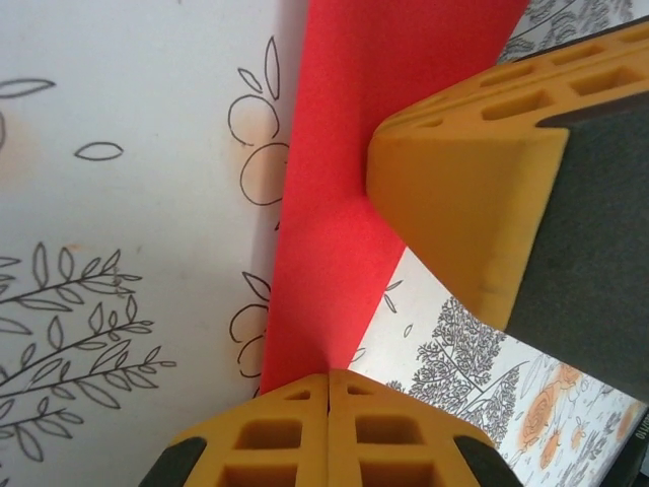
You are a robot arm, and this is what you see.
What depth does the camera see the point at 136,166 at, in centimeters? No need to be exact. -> 6 cm
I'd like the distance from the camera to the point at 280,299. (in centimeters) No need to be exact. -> 8 cm
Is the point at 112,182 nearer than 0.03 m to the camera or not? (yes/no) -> No
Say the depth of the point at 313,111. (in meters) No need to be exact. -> 0.07 m
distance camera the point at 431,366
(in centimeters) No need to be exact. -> 12 cm
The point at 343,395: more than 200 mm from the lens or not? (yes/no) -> No
